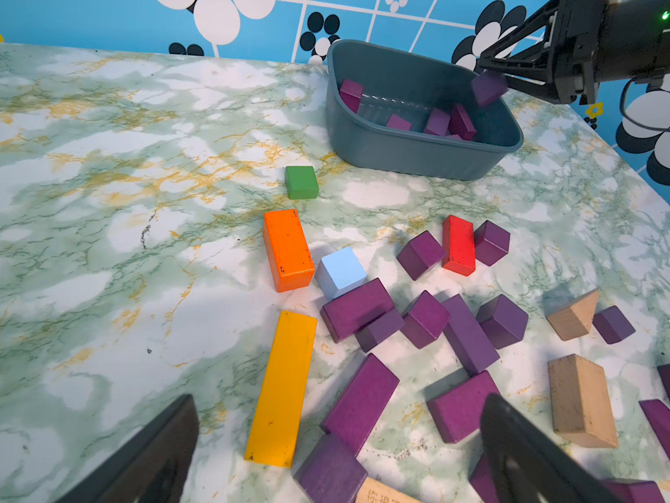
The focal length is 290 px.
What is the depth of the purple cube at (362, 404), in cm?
20.2
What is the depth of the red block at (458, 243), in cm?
32.2
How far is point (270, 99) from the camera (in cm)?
37.4
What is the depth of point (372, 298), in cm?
25.1
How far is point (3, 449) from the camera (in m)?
0.161
